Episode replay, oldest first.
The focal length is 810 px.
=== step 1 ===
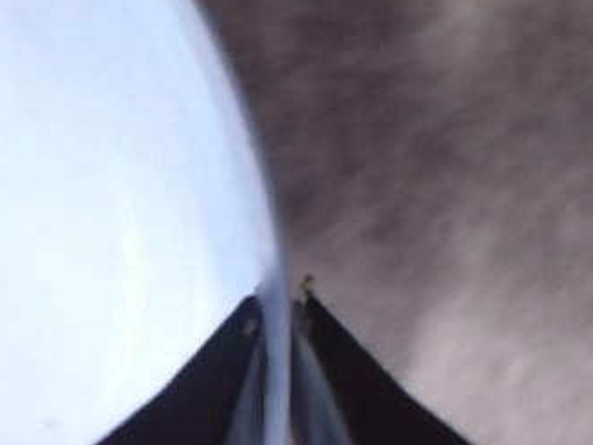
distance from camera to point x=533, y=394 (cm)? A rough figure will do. about 14 centimeters
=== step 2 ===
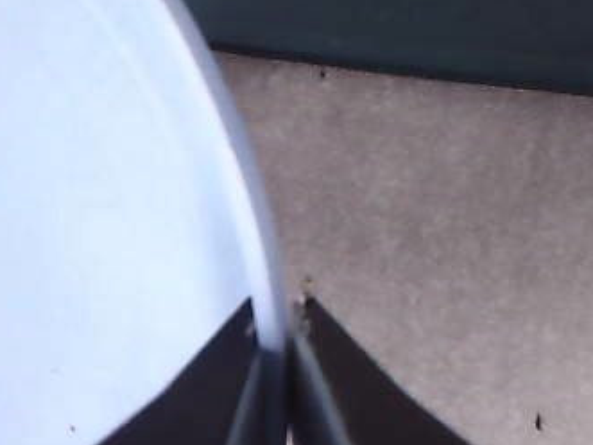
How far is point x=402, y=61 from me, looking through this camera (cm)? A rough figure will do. about 34 centimeters
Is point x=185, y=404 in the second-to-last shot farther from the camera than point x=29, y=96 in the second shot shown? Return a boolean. false
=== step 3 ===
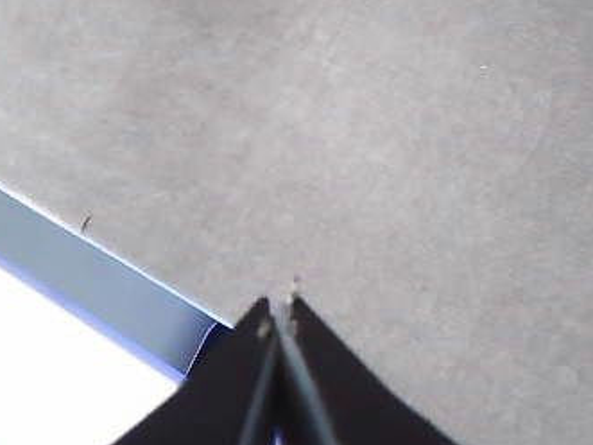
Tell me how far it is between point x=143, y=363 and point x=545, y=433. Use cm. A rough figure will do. about 23 centimeters
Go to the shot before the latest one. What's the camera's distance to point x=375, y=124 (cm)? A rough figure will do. about 34 centimeters
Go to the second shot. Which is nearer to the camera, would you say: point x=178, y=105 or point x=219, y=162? point x=219, y=162
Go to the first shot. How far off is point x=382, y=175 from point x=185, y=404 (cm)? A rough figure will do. about 6 centimeters
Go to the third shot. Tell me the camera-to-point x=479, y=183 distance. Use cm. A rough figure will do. about 38 centimeters
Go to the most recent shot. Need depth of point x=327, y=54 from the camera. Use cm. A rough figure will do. about 42 centimeters
